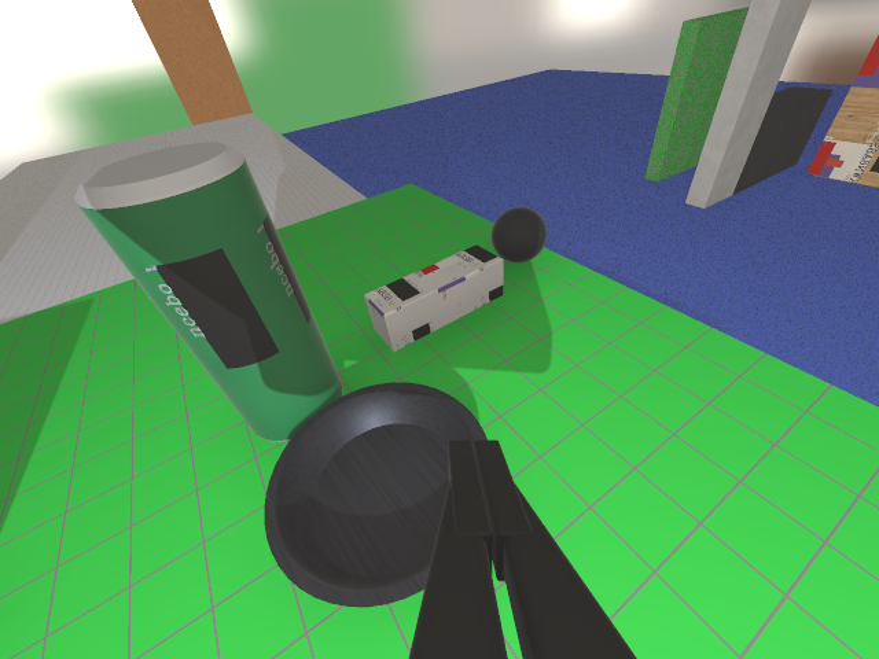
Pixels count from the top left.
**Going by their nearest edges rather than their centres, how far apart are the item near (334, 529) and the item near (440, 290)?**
4.3 centimetres.

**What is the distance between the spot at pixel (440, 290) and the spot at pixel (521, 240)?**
8.2 centimetres.

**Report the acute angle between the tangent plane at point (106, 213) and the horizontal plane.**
89 deg.

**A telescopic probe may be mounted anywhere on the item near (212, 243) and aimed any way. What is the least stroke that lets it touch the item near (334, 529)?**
0.5 centimetres.

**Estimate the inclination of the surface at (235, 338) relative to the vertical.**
0 deg.

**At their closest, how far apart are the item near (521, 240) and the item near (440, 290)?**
2.1 centimetres.

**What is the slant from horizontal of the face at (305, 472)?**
60 deg.

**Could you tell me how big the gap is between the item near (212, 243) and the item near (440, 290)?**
3.7 centimetres.

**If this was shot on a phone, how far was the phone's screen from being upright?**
41 deg.

